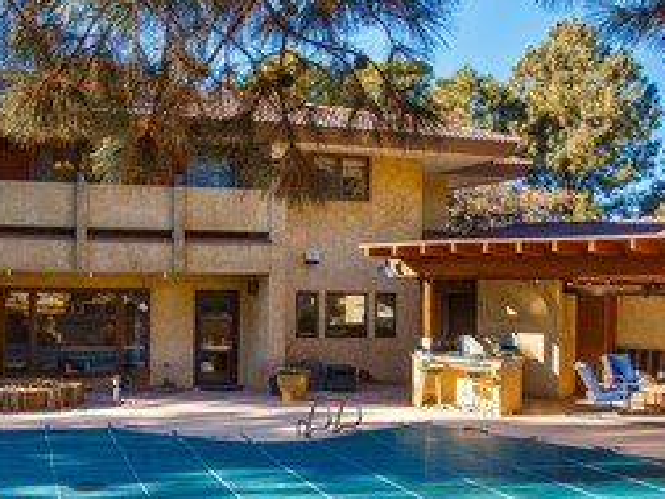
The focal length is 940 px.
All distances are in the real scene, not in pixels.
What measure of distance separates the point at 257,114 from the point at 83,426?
35.2 feet

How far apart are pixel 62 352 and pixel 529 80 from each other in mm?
30241

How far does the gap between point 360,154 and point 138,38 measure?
14.0 metres

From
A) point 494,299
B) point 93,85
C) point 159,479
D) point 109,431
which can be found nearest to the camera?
point 93,85

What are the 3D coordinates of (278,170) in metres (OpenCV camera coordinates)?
(-0.37, -0.52, 6.24)

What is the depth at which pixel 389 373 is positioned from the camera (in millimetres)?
23590

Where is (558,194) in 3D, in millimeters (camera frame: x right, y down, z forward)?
(9515, -2340, 42312)

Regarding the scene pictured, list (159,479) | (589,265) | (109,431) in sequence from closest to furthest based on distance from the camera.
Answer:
(159,479)
(109,431)
(589,265)

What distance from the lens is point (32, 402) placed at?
17.2 m

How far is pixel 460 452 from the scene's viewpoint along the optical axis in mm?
14718

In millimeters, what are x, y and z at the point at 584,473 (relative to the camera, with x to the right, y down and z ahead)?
(3397, 3095, 13389)

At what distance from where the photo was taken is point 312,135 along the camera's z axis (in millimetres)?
6332

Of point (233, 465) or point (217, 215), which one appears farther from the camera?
point (217, 215)

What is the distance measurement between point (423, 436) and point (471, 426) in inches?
56.3

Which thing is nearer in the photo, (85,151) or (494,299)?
(85,151)

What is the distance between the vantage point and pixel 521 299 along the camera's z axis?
2186 centimetres

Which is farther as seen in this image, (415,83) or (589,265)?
(589,265)

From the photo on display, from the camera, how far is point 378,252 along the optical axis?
19589mm

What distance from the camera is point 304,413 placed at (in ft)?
58.7

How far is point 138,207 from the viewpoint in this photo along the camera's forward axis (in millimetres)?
20131

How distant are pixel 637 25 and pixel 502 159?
53.8 ft

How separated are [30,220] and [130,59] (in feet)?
45.5

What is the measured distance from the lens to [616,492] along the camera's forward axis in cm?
1228
